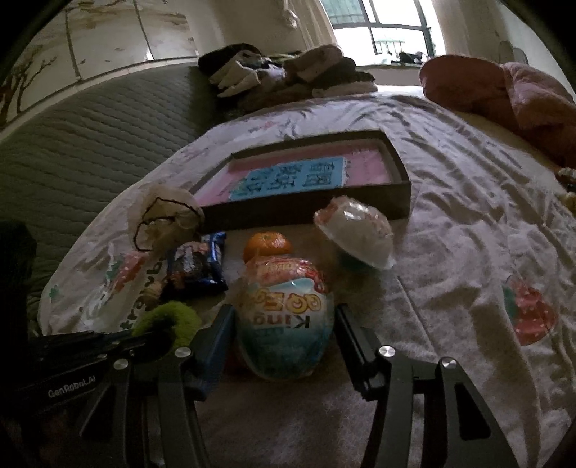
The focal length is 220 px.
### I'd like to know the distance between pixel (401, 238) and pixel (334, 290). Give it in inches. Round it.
3 in.

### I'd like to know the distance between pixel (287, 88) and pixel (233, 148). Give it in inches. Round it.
36 in.

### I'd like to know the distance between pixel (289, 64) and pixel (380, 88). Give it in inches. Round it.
23 in.

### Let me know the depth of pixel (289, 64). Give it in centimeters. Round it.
96 cm.

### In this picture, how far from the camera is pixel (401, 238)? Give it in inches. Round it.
7 in.

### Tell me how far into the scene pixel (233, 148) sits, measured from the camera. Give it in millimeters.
543 mm.

